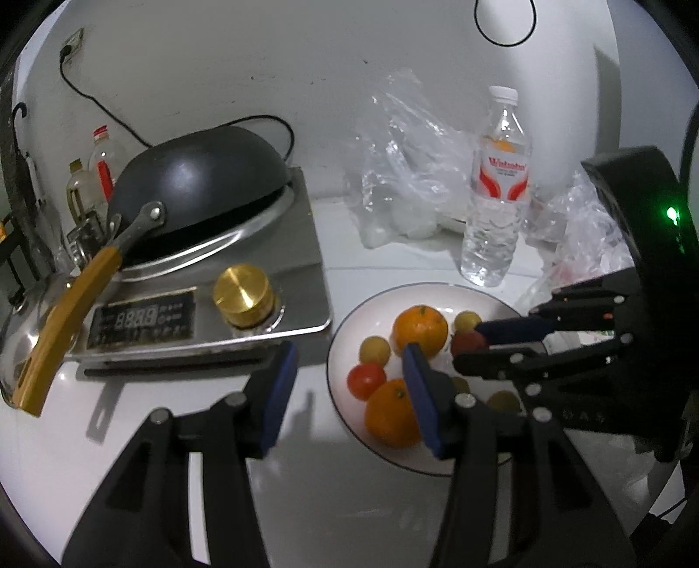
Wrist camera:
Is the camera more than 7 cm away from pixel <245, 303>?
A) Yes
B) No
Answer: A
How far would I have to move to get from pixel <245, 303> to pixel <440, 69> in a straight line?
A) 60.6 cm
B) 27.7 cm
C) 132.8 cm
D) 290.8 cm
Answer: A
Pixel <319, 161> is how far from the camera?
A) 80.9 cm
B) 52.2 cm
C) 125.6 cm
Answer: B
